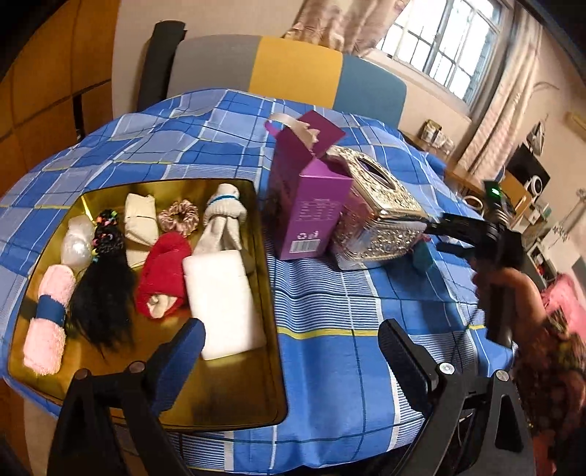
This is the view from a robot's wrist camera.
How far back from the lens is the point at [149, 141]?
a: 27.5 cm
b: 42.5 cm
b

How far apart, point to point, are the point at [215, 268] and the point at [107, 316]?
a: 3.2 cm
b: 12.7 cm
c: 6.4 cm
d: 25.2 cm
b

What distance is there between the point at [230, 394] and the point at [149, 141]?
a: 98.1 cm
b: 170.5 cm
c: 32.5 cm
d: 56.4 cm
d

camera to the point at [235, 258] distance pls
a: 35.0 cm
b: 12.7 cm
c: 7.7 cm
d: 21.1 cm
d

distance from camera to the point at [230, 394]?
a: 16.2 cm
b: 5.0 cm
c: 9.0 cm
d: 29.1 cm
a

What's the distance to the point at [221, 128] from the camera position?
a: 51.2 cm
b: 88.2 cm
a

